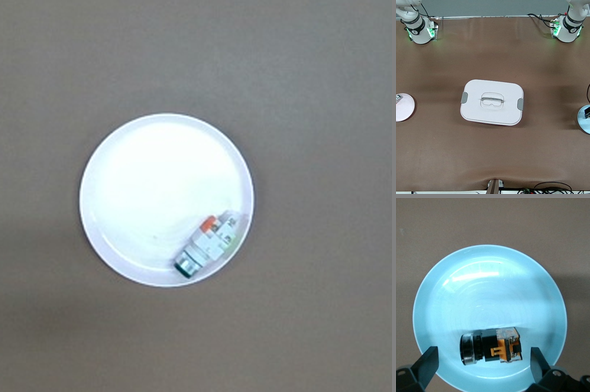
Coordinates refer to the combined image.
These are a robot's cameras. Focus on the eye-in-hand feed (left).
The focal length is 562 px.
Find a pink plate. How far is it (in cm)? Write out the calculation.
Pixel: (157, 193)
Edges: (79, 200), (253, 200)
Apparent size = 253 − 79 = 174 px
True size ≈ 18.7 cm
Distance = focal length × true size / apparent size = 562 × 18.7 / 174 = 60.4 cm
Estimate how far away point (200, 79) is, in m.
0.598
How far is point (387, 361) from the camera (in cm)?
63.6
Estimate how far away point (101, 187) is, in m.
0.607
